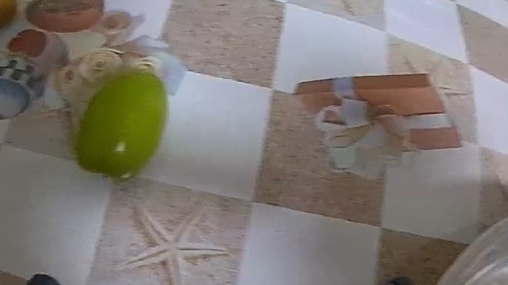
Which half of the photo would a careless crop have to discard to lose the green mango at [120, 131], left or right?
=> left
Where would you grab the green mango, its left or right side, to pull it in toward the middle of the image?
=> right
